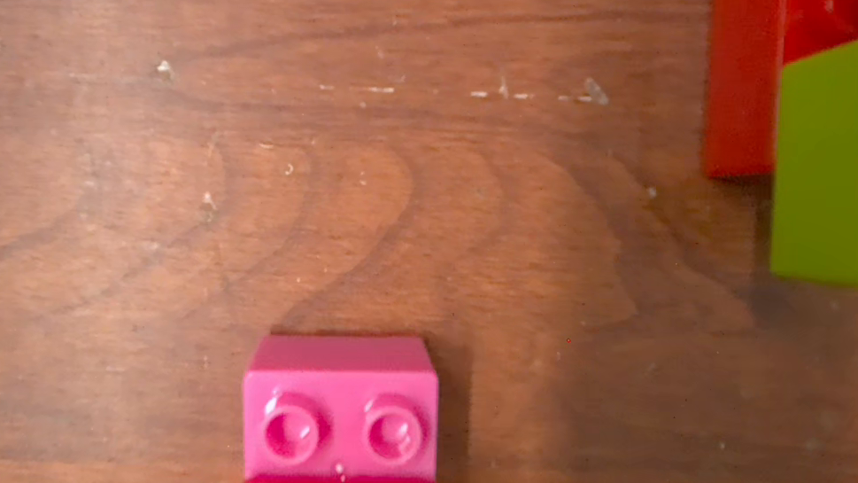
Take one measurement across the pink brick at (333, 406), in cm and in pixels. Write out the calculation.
True span ≈ 3.0 cm
Opposite edges: (243, 405), (436, 408)
Span in the image = √((436 - 243)² + (408 - 405)²) = 193 px
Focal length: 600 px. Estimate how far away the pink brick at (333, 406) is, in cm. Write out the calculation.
Depth = focal length × true span / span in the image = 600 × 3.0 / 193 = 9.3 cm
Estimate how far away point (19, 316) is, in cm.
11.7
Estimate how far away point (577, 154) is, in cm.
11.3
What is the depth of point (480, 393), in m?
0.117
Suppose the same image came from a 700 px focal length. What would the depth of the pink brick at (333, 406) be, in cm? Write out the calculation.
Depth = focal length × true span / span in the image = 700 × 3.0 / 193 = 10.9 cm
